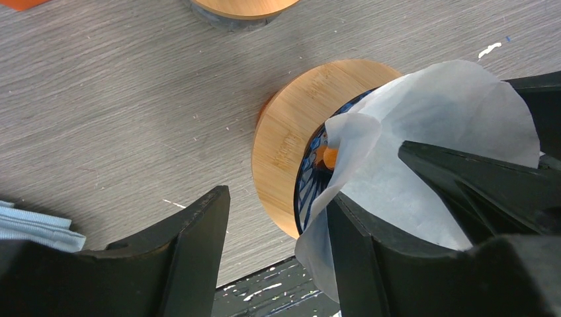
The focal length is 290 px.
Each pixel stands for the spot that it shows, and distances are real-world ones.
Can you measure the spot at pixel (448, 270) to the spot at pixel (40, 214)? About 339 millimetres, straight-line.
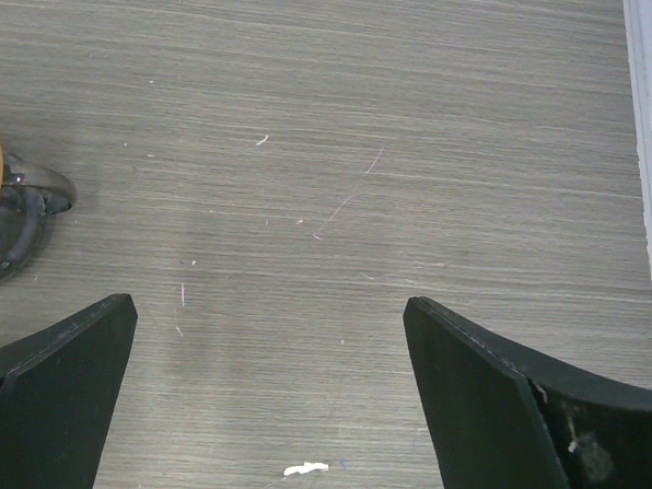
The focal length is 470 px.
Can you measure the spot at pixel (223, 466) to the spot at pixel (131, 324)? About 215 millimetres, straight-line.
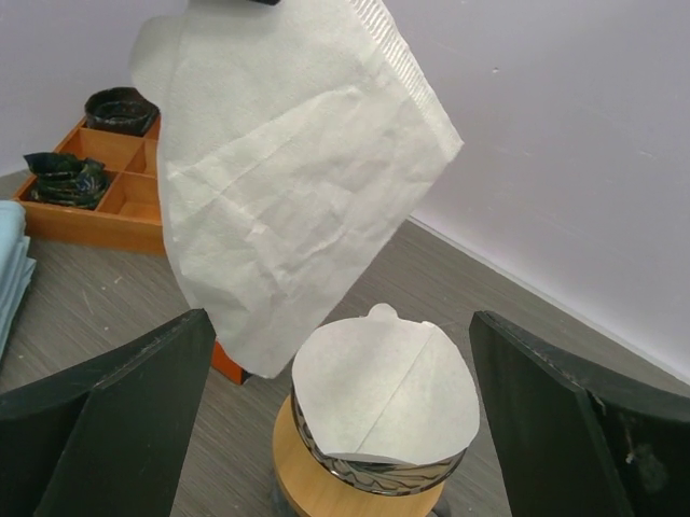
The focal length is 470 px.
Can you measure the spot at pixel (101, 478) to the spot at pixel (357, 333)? About 208 millimetres, straight-line.
